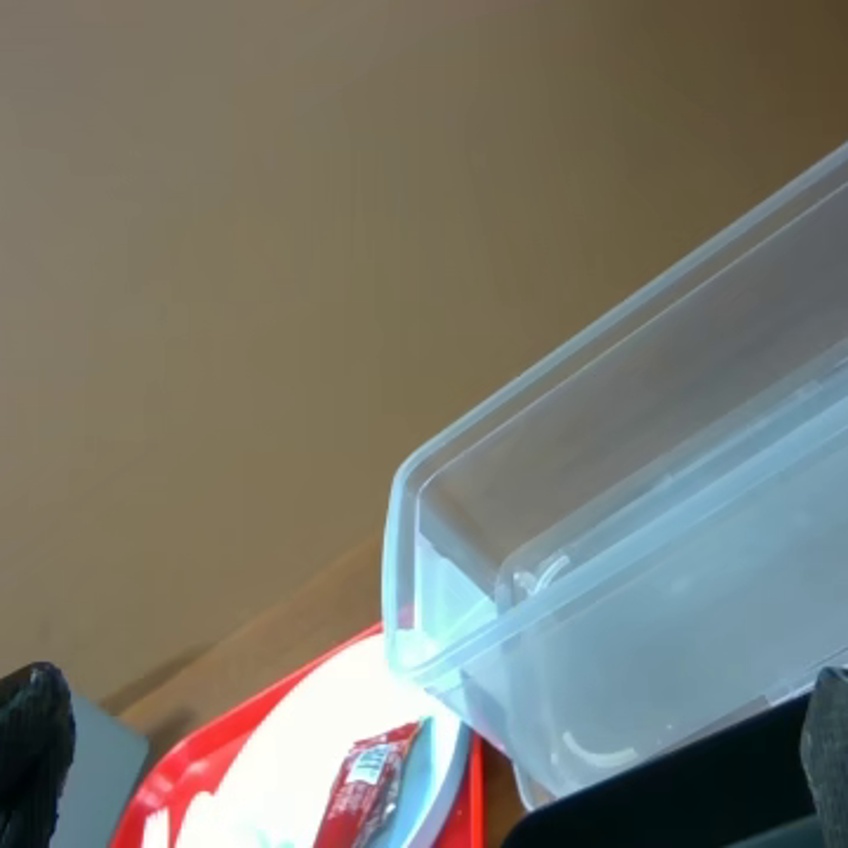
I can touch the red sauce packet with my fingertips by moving 3.7 cm left, 24.6 cm down and 19.1 cm forward.
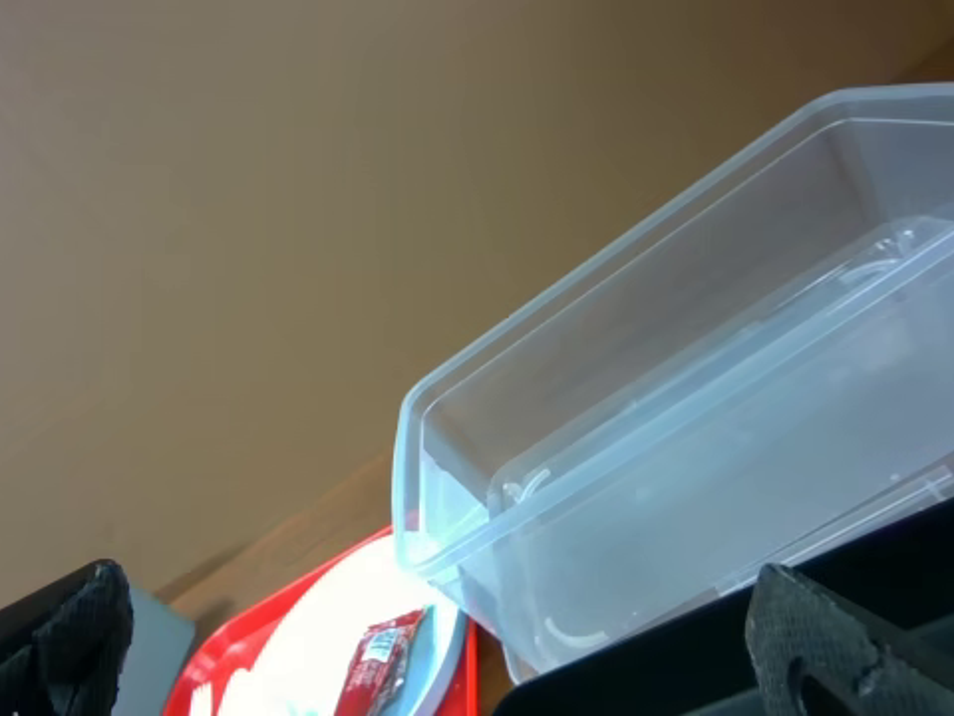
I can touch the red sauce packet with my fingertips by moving 3.7 cm left, 24.6 cm down and 19.0 cm forward.
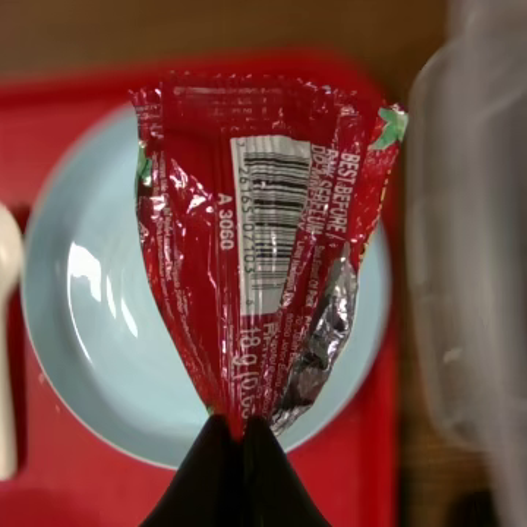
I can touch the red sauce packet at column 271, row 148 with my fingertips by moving 0.8 cm right, 5.1 cm up and 3.2 cm forward.
